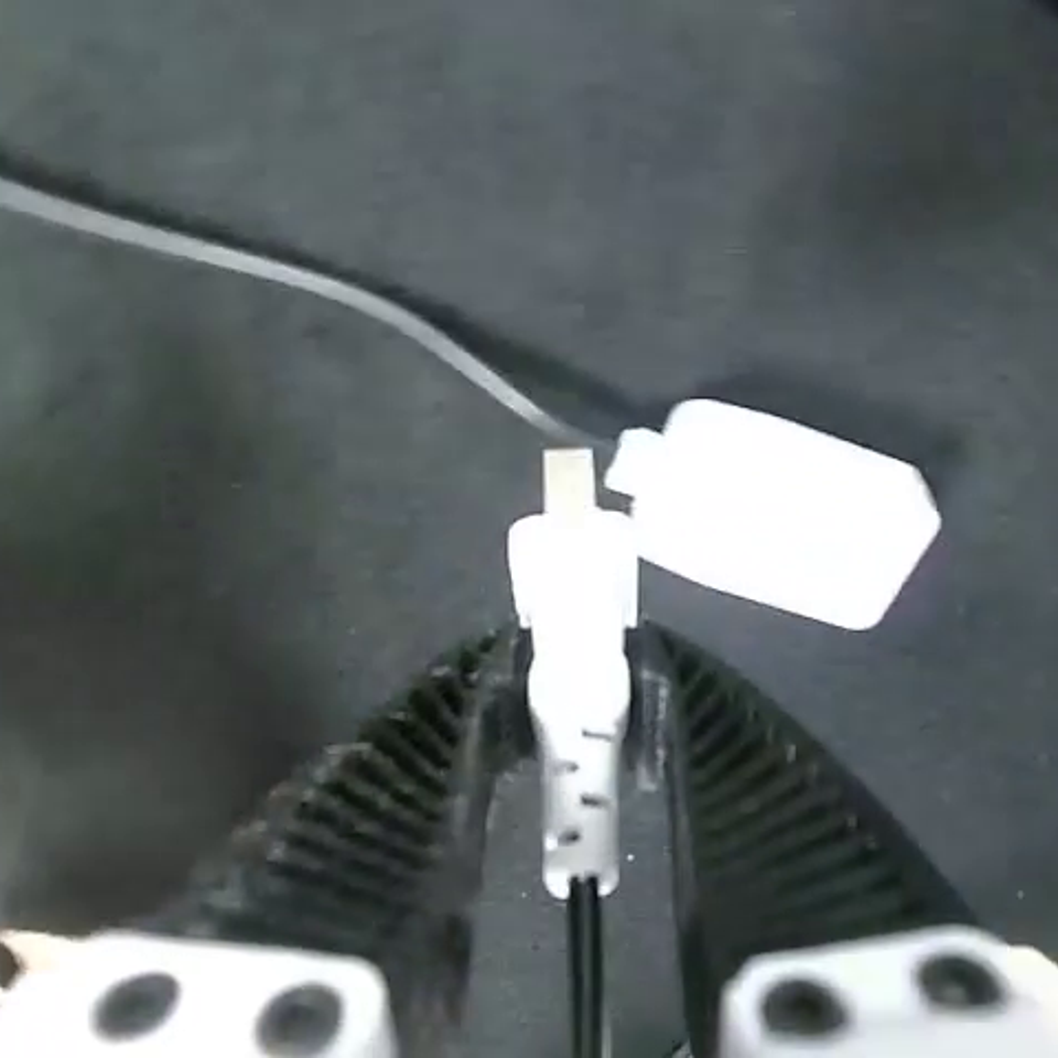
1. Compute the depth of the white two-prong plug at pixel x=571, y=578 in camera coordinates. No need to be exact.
Roughly 12 centimeters from the viewpoint.
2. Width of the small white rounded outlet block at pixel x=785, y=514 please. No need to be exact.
3 centimeters or so.
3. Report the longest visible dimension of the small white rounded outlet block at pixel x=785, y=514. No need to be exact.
Somewhere around 6 centimeters.
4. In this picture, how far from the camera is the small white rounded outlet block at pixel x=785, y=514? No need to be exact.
Maybe 18 centimeters.
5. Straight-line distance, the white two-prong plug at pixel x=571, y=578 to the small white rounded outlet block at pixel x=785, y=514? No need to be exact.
Around 7 centimeters, point to point.
